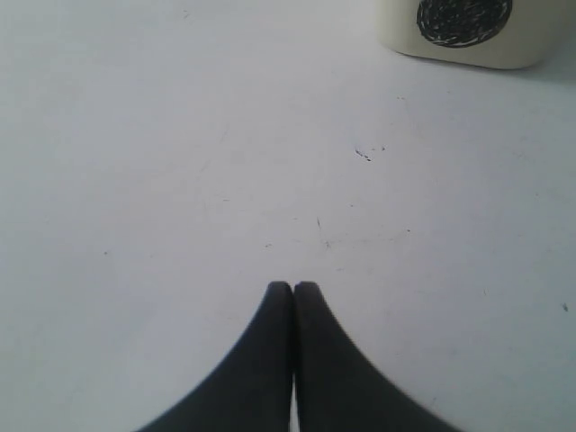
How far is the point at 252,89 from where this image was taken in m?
0.37

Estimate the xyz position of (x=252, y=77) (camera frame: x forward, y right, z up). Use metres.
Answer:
(0.379, -0.029, 0.101)

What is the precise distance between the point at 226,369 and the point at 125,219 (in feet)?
0.70

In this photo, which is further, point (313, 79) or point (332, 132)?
point (313, 79)

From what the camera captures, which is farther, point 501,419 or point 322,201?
point 322,201

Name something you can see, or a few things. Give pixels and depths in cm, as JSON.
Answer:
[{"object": "circle bin", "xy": [531, 37], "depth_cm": 35.1}]

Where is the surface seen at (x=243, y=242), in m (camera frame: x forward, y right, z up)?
(0.260, -0.025, -0.027)

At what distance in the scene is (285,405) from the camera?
68mm

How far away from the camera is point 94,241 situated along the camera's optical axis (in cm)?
25.9

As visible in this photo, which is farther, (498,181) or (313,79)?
(313,79)

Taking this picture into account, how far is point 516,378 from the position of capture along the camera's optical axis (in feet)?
0.69

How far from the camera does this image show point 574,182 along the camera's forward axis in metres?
0.30

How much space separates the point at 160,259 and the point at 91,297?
0.129 ft

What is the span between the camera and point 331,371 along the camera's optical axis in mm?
75

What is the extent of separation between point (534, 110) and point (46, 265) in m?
0.36

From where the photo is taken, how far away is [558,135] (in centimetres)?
33.1

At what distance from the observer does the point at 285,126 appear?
1.098ft

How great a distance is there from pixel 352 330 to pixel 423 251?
0.07 metres
